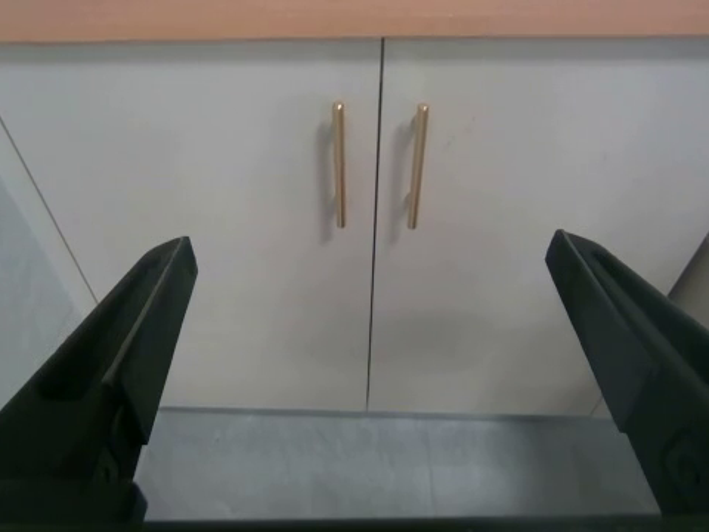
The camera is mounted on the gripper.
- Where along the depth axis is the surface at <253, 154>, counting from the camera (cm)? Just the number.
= 49.5
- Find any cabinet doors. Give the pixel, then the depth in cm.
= <237, 222>, 55.8 centimeters
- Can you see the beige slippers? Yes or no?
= no
